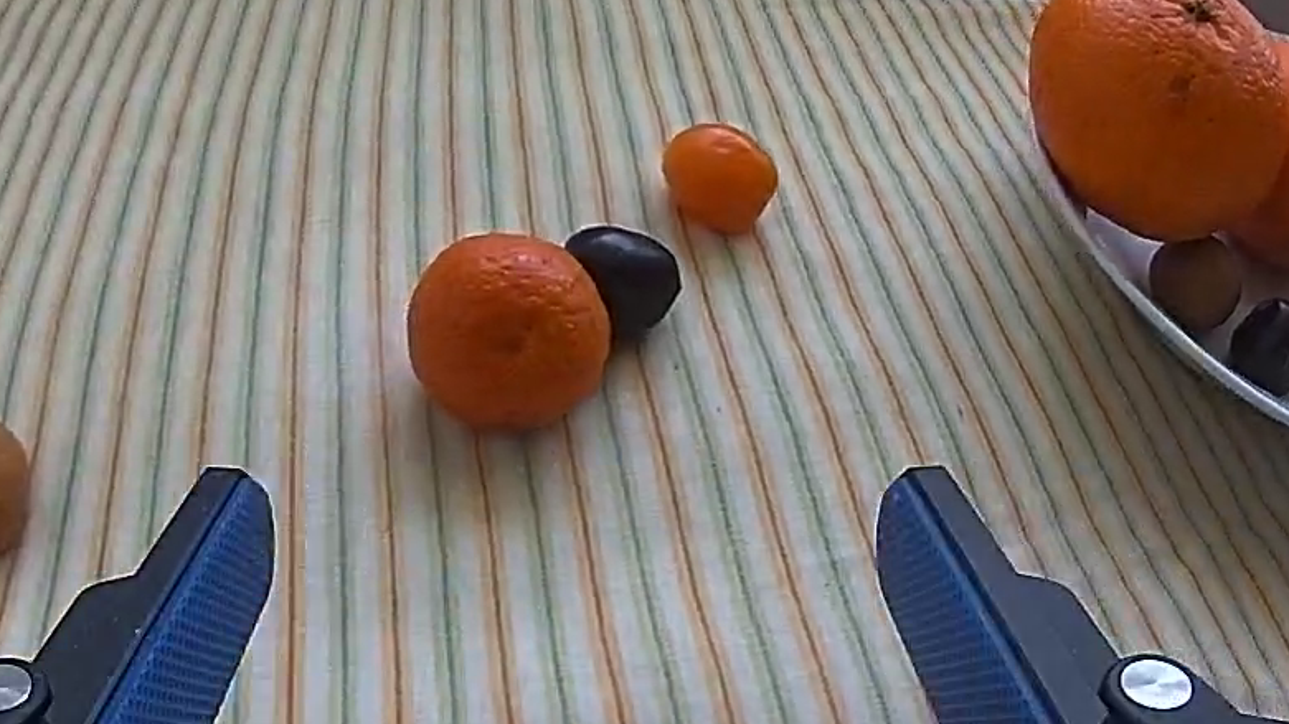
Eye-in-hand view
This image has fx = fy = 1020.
If you rotated this photo by 180 degrees, would the round orange mandarin at x=510, y=329 be the higher of the two, compared with the smaller tangerine at x=717, y=177?

Yes.

Someone behind the camera is looking at the round orange mandarin at x=510, y=329. Which way should they turn their head to see the smaller tangerine at x=717, y=177, left or right?

Right.

If you reflected this image in a mirror held along its side edge, would the reflection show the round orange mandarin at x=510, y=329 to the right or left of the smaller tangerine at x=717, y=177?

Right.

